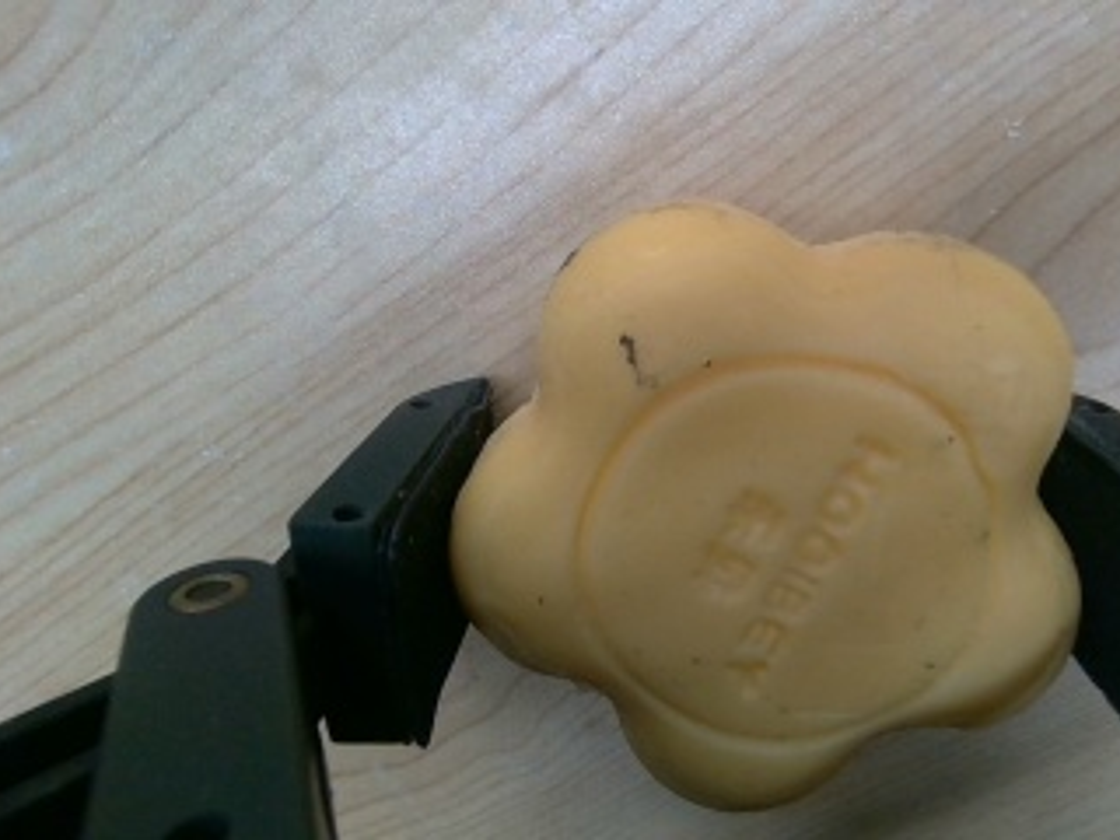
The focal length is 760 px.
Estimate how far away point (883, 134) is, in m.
0.091
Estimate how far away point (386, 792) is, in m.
0.119
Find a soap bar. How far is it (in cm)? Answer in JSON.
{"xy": [757, 547], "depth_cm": 6.2}
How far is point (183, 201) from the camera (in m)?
0.095
